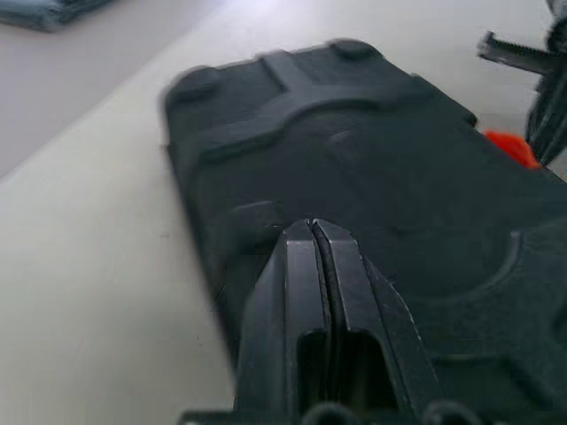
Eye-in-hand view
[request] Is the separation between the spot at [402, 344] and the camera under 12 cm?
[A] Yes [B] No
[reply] [A]
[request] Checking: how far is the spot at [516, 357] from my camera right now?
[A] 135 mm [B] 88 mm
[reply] [B]
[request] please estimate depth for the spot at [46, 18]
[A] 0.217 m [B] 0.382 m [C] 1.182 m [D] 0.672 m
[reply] [B]
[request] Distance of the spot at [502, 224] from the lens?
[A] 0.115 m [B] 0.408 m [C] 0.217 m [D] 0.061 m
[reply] [A]
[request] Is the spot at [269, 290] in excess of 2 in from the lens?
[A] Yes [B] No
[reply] [A]
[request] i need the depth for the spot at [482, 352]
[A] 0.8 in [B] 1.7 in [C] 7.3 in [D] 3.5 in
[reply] [D]
